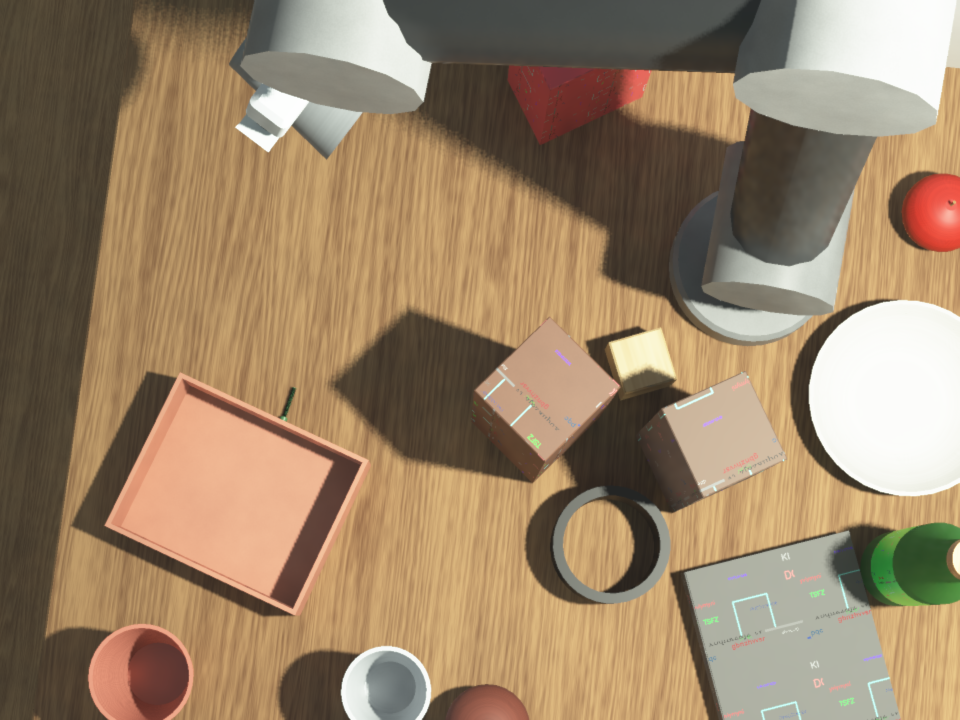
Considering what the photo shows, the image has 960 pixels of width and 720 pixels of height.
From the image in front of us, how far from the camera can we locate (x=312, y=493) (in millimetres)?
1543

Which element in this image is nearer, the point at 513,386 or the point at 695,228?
the point at 513,386

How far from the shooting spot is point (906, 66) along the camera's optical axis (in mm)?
876

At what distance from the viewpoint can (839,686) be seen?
150.4cm

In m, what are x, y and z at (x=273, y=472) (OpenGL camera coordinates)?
(-0.166, -0.090, -1.545)

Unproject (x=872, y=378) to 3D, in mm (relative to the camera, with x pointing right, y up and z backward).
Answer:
(319, -15, -1561)

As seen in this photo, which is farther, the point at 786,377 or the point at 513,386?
the point at 786,377

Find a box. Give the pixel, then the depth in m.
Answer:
(710, 442), 1.359 m

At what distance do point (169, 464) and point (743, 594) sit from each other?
18.46 inches

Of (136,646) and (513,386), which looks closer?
(513,386)

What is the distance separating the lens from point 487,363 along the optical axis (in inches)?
61.51

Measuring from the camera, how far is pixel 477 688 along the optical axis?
1.482 metres

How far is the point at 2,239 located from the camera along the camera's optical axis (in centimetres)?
236.6

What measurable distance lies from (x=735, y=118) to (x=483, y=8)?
26.36 inches

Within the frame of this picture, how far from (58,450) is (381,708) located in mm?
935

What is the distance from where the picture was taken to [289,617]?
153.2 cm

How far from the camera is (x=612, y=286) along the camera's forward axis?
157.2cm

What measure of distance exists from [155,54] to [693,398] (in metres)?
0.556
